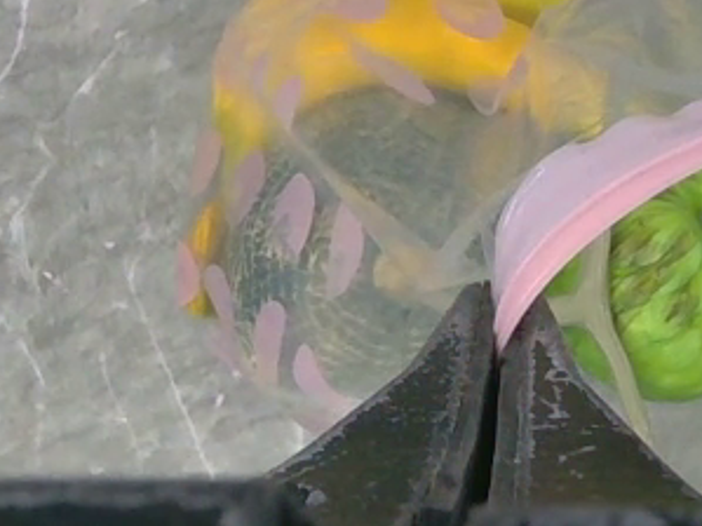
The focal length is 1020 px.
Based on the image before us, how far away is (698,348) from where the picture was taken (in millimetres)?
266

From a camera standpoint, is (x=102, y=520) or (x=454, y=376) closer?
(x=102, y=520)

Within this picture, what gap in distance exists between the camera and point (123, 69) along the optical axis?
42.4 cm

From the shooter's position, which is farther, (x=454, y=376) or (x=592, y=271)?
(x=592, y=271)

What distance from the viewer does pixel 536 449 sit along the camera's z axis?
86mm

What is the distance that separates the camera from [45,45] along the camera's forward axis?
42.6 centimetres

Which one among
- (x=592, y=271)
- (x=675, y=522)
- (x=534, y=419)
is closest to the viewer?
(x=675, y=522)

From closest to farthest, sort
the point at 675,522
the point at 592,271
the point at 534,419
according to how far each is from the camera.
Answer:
the point at 675,522 → the point at 534,419 → the point at 592,271

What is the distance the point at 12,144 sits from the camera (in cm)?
43.1

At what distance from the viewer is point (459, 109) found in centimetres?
33.4

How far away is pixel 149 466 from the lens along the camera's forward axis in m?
0.437

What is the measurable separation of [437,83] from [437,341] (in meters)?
0.226

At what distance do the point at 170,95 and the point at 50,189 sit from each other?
0.196ft

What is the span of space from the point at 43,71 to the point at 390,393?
35.8 cm

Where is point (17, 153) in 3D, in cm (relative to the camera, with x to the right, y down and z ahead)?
(-12.9, -4.4, 43.1)

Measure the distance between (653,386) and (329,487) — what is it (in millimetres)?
210

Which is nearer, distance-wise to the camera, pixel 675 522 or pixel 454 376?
pixel 675 522

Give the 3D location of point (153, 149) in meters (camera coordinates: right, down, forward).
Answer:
(-0.076, -0.046, 0.426)

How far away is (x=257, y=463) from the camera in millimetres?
432

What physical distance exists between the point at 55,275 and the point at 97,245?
0.80 inches

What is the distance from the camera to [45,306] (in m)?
0.435

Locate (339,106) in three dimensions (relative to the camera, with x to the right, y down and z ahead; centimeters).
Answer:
(-0.3, -5.1, 33.5)
